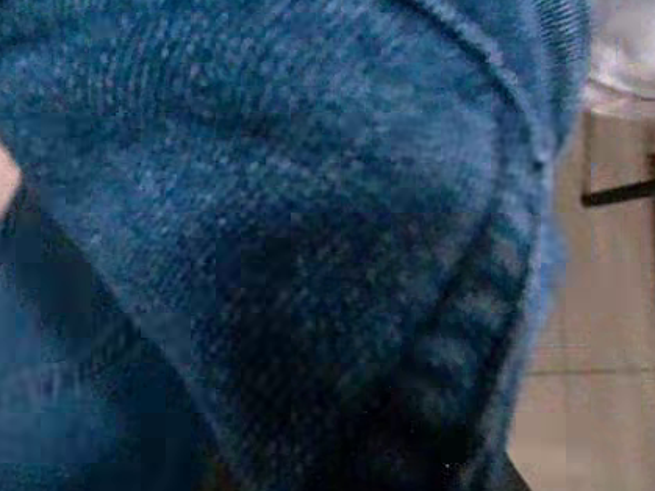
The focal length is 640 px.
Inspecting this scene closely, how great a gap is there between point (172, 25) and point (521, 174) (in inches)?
1.47

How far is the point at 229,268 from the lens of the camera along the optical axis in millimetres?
58

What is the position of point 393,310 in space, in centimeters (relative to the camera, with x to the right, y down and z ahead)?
(0.6, 0.6, 5.9)

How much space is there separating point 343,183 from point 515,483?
40 millimetres

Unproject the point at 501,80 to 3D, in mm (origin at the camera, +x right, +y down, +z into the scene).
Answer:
(17, -17, 66)

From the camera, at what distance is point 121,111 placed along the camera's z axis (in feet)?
0.200

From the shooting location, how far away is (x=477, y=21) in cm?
6.4

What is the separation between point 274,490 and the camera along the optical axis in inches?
2.27

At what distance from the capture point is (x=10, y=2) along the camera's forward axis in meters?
0.061

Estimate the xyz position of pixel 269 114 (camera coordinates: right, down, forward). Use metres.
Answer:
(-0.006, -0.012, 0.059)

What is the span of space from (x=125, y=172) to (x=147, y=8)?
0.054ft

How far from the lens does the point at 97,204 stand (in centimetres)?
6.2

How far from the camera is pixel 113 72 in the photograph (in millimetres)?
62

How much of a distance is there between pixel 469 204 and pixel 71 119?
0.132 ft

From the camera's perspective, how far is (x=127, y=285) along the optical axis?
63 mm

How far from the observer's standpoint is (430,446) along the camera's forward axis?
5.9 centimetres
